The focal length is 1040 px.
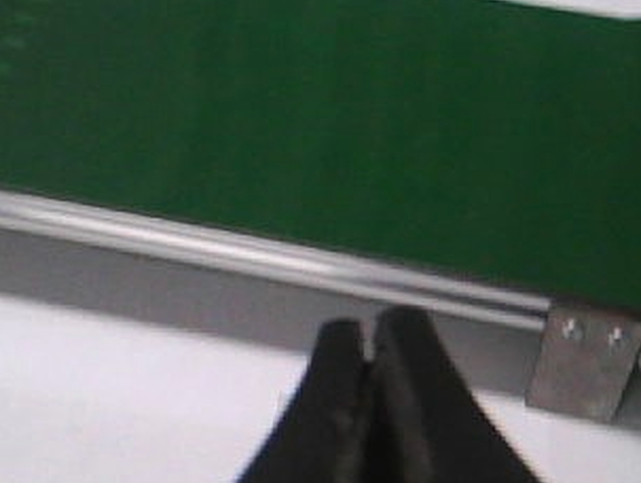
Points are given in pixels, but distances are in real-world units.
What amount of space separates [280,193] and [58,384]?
11.6cm

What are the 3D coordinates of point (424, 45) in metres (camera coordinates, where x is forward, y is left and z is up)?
(0.431, -0.044, 0.082)

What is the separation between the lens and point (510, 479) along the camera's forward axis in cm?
8.2

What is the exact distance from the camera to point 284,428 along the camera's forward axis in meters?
0.091

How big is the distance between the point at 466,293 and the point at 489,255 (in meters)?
0.016

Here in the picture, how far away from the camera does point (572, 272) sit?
366 millimetres

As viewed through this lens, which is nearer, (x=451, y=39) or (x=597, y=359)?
(x=597, y=359)

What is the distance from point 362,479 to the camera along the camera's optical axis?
0.278 feet

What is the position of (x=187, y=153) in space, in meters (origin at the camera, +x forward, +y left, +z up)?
(0.394, 0.050, 0.033)

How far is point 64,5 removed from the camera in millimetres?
439

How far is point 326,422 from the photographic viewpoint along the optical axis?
9.1cm

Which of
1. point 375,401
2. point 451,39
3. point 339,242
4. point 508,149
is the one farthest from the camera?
point 451,39

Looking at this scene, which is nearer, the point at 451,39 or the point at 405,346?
the point at 405,346

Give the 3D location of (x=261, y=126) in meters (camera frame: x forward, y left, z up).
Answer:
(0.403, 0.023, 0.045)

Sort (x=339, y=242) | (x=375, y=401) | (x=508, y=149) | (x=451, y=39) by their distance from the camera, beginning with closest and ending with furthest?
(x=375, y=401) → (x=339, y=242) → (x=508, y=149) → (x=451, y=39)

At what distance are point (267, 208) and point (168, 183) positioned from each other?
0.038 meters

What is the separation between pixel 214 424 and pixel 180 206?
87 mm

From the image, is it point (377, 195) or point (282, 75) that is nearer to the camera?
point (377, 195)

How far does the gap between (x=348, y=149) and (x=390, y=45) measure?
60mm

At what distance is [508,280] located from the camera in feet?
1.194

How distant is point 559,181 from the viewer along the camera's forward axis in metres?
0.390

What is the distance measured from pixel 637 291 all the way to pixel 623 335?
0.63 inches

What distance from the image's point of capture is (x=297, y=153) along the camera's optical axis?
395 mm
